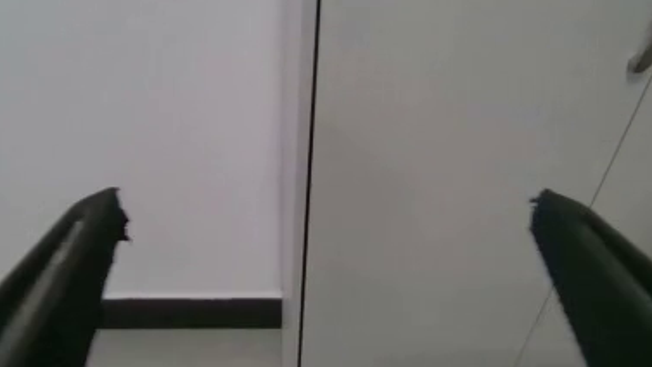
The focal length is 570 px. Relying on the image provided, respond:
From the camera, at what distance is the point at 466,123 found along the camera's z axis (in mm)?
331

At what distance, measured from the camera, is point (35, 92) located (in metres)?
0.505

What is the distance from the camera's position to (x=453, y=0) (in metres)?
0.289

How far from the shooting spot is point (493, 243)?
39.1cm

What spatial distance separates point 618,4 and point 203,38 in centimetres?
32.3

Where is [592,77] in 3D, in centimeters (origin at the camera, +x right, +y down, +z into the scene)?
(14.5, -5.7, 32.5)

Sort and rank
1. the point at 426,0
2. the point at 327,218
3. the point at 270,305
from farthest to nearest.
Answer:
1. the point at 270,305
2. the point at 327,218
3. the point at 426,0

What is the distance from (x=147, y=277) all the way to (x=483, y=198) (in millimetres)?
426

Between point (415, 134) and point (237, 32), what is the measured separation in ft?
0.770

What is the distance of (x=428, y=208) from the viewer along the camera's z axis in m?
0.365

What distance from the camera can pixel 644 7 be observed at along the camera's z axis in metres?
0.306

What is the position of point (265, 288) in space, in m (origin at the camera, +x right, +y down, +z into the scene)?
(-0.076, 0.128, 0.672)

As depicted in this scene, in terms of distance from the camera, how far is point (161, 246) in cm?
61.8

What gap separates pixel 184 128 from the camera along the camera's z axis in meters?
0.541

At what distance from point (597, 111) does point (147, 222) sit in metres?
0.443

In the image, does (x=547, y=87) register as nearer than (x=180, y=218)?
Yes

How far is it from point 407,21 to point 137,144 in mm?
343

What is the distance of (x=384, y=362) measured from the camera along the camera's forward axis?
464mm

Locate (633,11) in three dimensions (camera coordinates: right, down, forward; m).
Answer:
(0.156, -0.087, 0.306)

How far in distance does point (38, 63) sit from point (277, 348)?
16.49 inches

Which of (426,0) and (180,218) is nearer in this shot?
(426,0)

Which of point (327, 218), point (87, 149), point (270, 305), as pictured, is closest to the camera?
point (327, 218)

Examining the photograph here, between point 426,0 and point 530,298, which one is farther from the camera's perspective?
point 530,298
